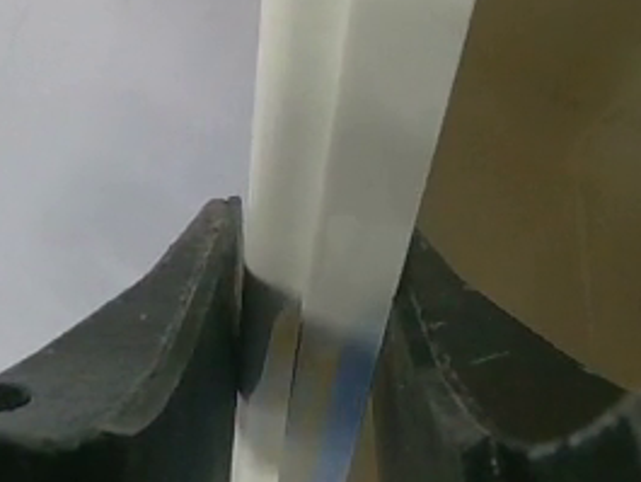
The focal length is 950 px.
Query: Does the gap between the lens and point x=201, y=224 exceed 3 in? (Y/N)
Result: Y
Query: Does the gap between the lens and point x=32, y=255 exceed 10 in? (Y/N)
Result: Y
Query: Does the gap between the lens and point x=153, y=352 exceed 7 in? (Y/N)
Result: N
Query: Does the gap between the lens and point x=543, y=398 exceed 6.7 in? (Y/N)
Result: N
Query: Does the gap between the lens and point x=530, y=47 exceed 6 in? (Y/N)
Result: Y
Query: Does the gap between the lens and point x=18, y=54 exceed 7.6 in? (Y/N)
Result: Y
